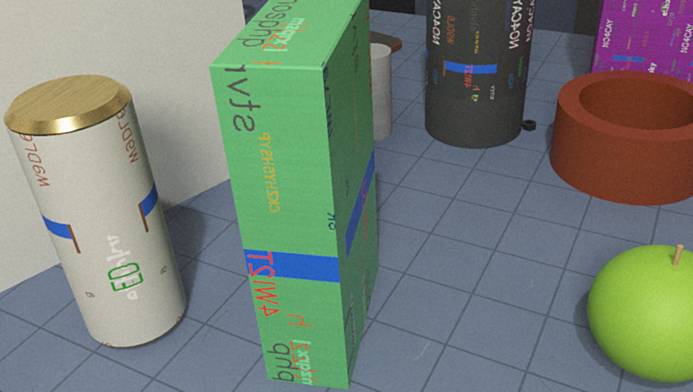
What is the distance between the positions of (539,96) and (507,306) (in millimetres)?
258

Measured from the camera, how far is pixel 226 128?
234 millimetres

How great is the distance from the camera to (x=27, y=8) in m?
0.329

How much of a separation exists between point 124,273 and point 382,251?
6.00 inches

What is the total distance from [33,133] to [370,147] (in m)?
0.151

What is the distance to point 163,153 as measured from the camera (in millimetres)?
419

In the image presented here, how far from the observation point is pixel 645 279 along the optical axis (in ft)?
0.912

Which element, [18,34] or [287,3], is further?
[18,34]

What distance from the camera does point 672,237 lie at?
38.5 centimetres

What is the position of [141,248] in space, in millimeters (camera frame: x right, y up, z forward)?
(-97, -25, 306)

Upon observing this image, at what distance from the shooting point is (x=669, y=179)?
40.0 cm

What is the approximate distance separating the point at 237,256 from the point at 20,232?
4.91 inches

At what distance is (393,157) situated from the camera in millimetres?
478

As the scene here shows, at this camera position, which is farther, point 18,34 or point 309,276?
point 18,34

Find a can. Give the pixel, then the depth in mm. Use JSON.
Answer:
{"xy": [100, 205], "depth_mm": 283}

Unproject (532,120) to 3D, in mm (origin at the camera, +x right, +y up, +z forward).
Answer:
(145, 59, 502)

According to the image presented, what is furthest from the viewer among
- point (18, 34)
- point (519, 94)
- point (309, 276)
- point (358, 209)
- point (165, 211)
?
point (519, 94)

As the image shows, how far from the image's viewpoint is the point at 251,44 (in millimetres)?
233
